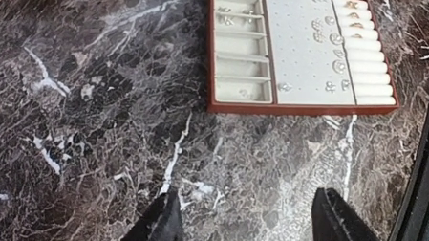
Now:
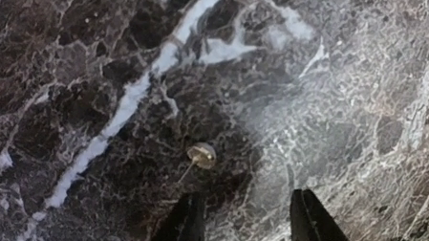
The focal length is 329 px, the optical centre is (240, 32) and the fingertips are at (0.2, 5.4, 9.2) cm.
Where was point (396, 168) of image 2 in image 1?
[284, 232]
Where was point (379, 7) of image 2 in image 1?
[241, 164]
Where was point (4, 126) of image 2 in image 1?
out of view
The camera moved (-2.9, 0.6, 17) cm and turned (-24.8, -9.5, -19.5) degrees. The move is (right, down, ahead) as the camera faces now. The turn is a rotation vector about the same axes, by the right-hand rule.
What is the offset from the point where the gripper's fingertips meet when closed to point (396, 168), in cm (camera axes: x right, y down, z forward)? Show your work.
Match in image 1: (284, 232)
Lens distortion: too large to triangulate
Estimated depth ≈ 13.1 cm
Right of the camera ≈ 7.2 cm
Down from the camera ≈ 6.3 cm
From the fingertips = (right, down, depth) - fingertips = (7.2, 6.3, 13.1) - (0.2, 5.4, 9.2) = (7.0, 0.9, 3.9) cm
Would closing now pinch that exact spot? no
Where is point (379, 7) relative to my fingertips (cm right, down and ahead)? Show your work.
Match in image 1: (241, 164)
Lens distortion: too large to triangulate
Estimated depth ≈ 13.2 cm
Right of the camera ≈ 6.0 cm
Down from the camera ≈ -1.1 cm
From the fingertips = (right, down, depth) - fingertips = (6.0, -1.1, 13.2) - (0.2, 5.4, 9.2) = (5.8, -6.5, 4.0) cm
Would closing now pinch that exact spot? no
